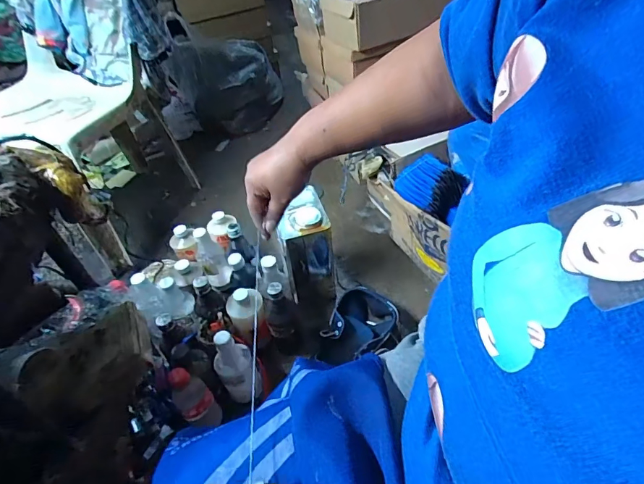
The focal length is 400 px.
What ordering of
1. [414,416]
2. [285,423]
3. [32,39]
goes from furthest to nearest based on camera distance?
[32,39] > [285,423] > [414,416]

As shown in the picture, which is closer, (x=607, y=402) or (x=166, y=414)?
(x=607, y=402)

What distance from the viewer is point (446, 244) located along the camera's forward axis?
823 millimetres

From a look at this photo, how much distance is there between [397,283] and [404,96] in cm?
63.3

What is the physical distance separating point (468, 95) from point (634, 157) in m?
0.192

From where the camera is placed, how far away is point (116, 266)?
1068 millimetres

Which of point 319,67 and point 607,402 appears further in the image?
point 319,67

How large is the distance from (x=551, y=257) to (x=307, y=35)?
1140 millimetres

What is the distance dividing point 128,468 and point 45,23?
1.076m

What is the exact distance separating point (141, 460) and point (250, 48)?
134.6 cm

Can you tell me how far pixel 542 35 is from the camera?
17.9cm

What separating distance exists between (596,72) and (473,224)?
77 mm

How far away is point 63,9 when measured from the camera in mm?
1016

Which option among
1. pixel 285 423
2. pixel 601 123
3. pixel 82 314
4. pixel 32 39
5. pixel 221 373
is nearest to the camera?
pixel 601 123

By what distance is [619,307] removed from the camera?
0.131 meters

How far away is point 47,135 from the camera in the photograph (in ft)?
3.248

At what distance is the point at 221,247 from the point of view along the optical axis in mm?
941

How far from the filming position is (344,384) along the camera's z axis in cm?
32.5

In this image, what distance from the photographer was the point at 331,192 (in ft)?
4.048

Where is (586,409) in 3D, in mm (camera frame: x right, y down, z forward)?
(85, 54, 130)

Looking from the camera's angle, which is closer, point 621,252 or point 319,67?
point 621,252

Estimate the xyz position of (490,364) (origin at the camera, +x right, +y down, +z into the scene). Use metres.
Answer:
(0.071, 0.052, 0.169)

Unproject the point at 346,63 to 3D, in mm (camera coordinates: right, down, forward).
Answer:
(64, -457, 1031)
